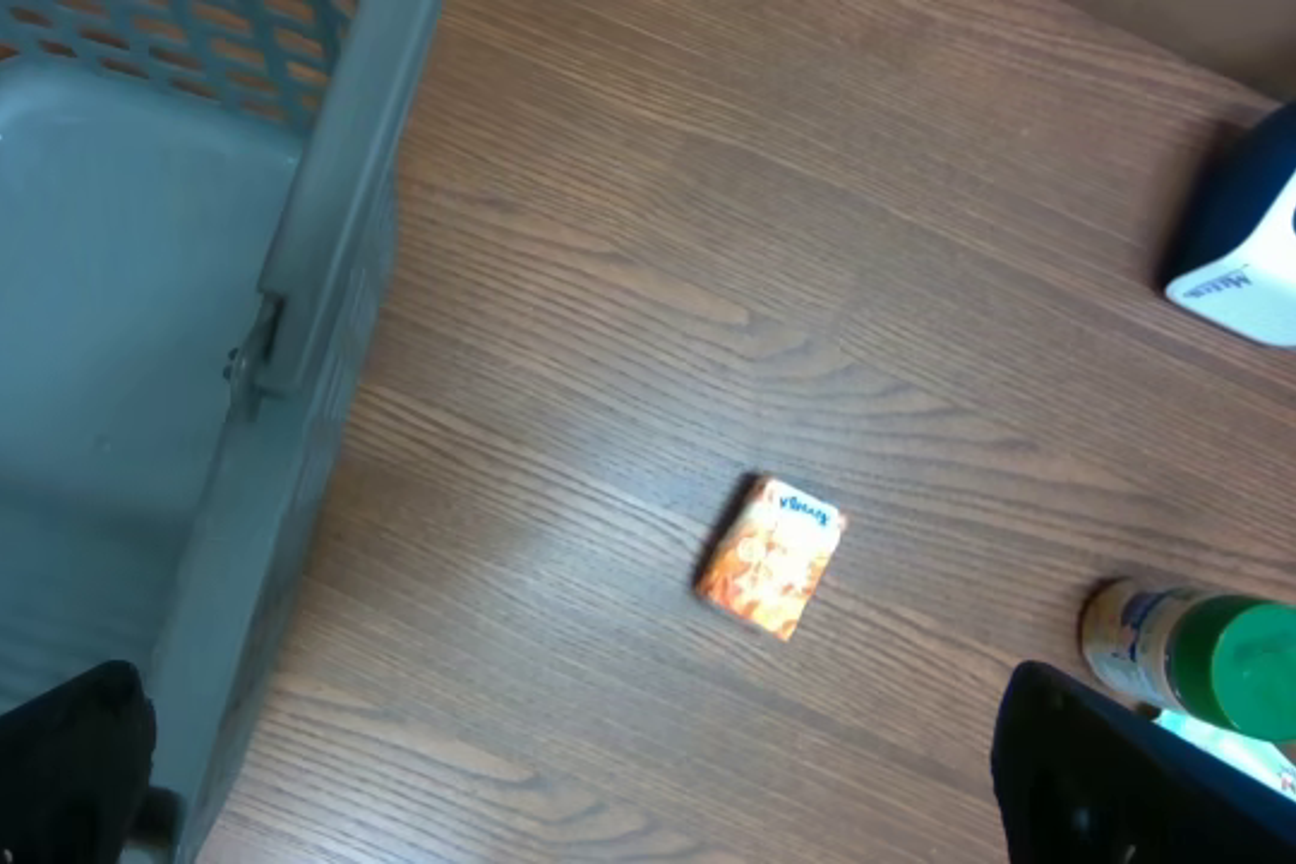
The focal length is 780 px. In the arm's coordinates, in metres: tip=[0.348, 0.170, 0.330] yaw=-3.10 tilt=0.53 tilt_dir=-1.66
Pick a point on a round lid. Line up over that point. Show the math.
Round lid: at (1239, 632)
Spot straight below the gripper: (489, 535)
Gap right in the picture ≈ 0.353 m
Gap up in the picture ≈ -0.040 m
Picture right, in the arm's axes = (cos(yaw), sin(yaw)) = (cos(-3.10), sin(-3.10)) = (-0.999, -0.042)
Picture up, in the arm's axes = (-sin(yaw), cos(yaw)) = (0.042, -0.999)
Move = gap right × picture right + gap up × picture up = 0.353 × (-0.999, -0.042) + (-0.040) × (0.042, -0.999) = (-0.354, 0.025) m
Target = tip + move = (0.348, 0.170) + (-0.354, 0.025) = (-0.006, 0.195) m
Length of the move = √((-0.354)² + 0.025²) = 0.355 m
Already lined up (within 0.02 m)? 0.355 ≥ 0.02, so no
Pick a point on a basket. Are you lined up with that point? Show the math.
Basket: at (66, 358)
Spot straight below the gripper: (489, 535)
Gap right in the picture ≈ -0.221 m
Gap up in the picture ≈ 0.091 m
Picture right, in the arm's axes = (cos(yaw), sin(yaw)) = (cos(-3.10), sin(-3.10)) = (-0.999, -0.042)
Picture up, in the arm's axes = (-sin(yaw), cos(yaw)) = (0.042, -0.999)
Move = gap right × picture right + gap up × picture up = -0.221 × (-0.999, -0.042) + 0.091 × (0.042, -0.999) = (0.225, -0.082) m
Target = tip + move = (0.348, 0.170) + (0.225, -0.082) = (0.573, 0.088) m
Length of the move = √(0.225² + (-0.082)²) = 0.239 m
Lined up (within 0.02 m)? 0.239 ≥ 0.02, so no
